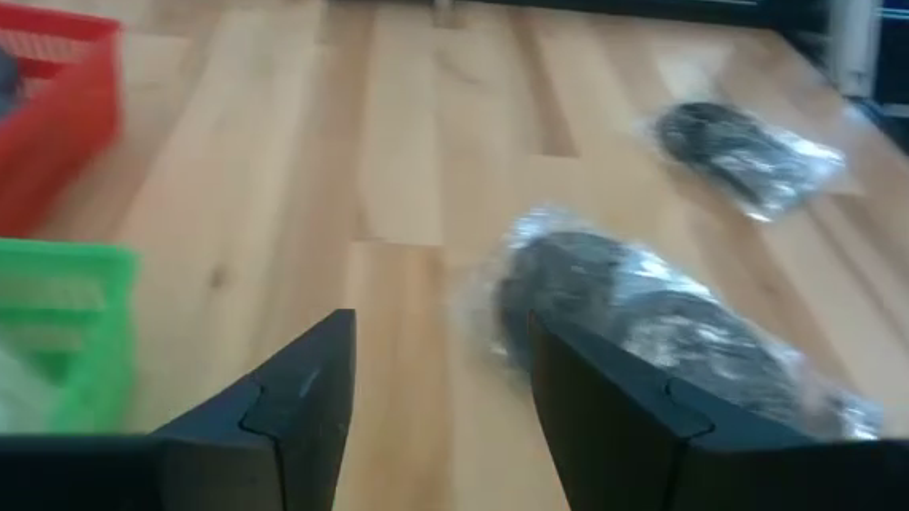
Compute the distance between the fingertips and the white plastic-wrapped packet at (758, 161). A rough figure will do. 29 cm
